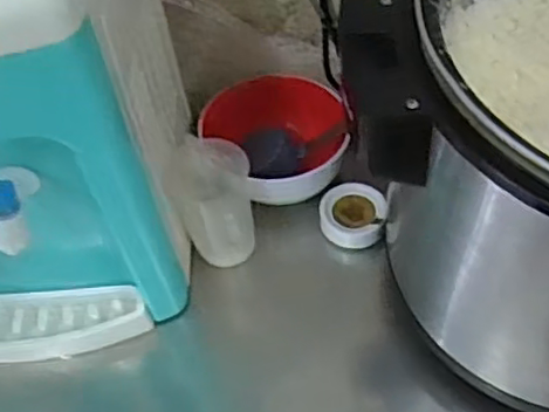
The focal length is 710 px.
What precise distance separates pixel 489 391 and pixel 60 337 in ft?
1.264

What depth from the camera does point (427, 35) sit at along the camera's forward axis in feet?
1.483

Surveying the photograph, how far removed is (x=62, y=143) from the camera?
1.685ft

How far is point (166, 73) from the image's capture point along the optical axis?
0.711 m

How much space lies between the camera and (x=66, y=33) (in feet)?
1.504

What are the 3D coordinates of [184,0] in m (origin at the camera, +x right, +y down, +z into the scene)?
(-0.079, -0.197, 0.743)

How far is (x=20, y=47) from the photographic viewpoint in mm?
450

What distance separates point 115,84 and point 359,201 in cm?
30.1

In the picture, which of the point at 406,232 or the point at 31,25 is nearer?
the point at 31,25

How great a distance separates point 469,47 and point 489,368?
0.279 meters

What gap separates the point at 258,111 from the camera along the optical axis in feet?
2.542

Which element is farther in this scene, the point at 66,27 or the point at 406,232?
the point at 406,232

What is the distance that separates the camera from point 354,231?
0.726m

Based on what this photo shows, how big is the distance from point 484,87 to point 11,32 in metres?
0.323

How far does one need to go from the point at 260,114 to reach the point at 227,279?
0.175 meters

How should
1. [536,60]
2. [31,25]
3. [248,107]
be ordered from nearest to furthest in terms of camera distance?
[31,25] → [536,60] → [248,107]

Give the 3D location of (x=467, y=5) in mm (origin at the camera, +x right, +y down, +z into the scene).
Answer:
(158, -164, 573)

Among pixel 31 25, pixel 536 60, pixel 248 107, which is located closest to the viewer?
pixel 31 25

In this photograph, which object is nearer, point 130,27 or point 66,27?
point 66,27

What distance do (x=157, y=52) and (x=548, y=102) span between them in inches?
13.75

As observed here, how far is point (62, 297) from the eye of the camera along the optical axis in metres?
0.695

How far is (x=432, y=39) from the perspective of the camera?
0.453 m

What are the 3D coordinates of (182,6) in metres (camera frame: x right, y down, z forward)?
(-0.082, -0.192, 0.746)
